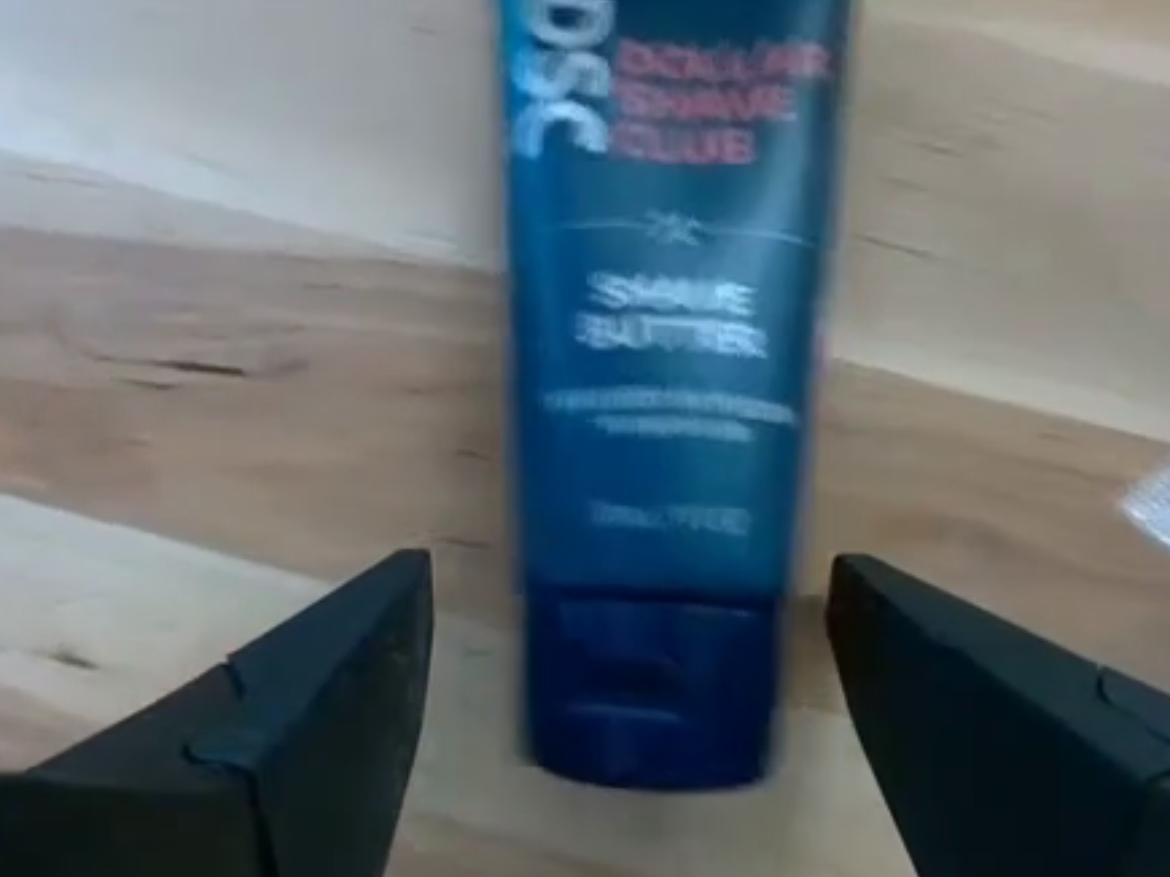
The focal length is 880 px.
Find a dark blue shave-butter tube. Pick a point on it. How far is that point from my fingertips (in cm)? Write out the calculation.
Where the fingertips would meet: pixel (629, 592), depth ≈ 11.0 cm
Dark blue shave-butter tube: pixel (657, 353), depth ≈ 9.1 cm
Ahead = object depth - fingertip depth = 9.1 - 11.0 = -1.9 cm
Right of the fingertips ≈ 0.1 cm
Down from the fingertips ≈ -2.8 cm
Straight-line distance = sqrt(ahead^2 + right^2 + down^2) = sqrt((-1.9)^2 + 0.1^2 + (-2.8)^2) = 3.4 cm
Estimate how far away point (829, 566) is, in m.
0.11
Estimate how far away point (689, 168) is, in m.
0.09
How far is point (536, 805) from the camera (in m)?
0.11
